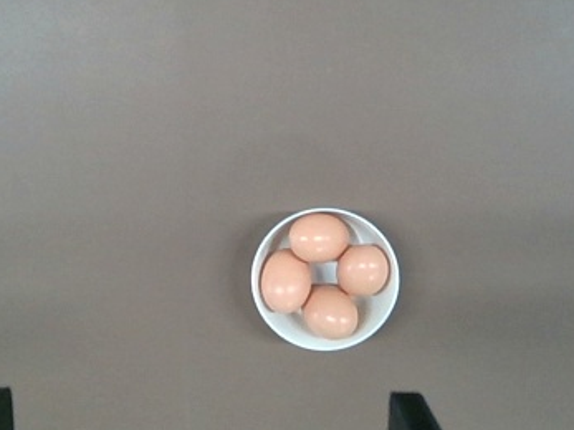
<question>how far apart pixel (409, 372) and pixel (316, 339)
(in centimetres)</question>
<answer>10.5 cm</answer>
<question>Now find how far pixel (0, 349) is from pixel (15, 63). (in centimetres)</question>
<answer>26.5 cm</answer>
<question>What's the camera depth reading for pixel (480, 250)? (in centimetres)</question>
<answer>56.8 cm</answer>
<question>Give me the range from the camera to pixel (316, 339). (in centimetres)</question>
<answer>54.0 cm</answer>
